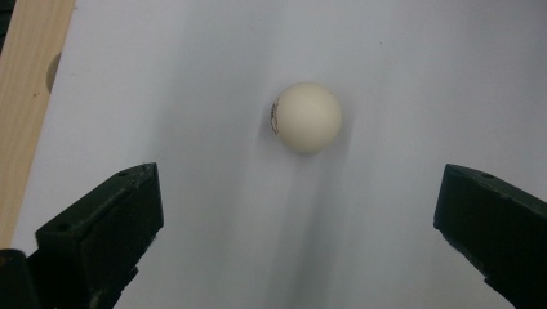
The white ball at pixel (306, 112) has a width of four centimetres.
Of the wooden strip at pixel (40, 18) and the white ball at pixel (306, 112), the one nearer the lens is the white ball.
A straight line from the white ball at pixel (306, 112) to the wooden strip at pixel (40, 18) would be twenty-nine centimetres long.
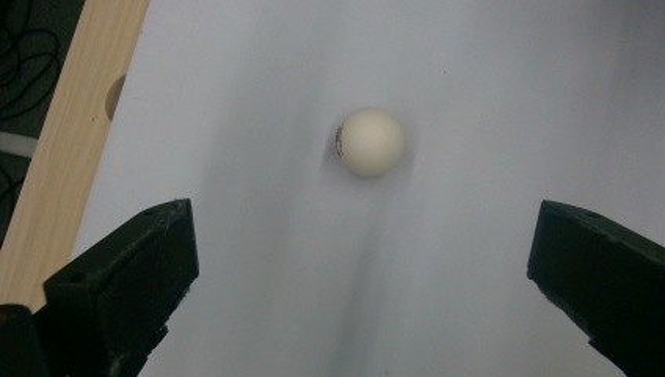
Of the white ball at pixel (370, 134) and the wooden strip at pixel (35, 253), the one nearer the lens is the white ball.
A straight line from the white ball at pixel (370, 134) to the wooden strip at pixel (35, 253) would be thirty-one centimetres long.
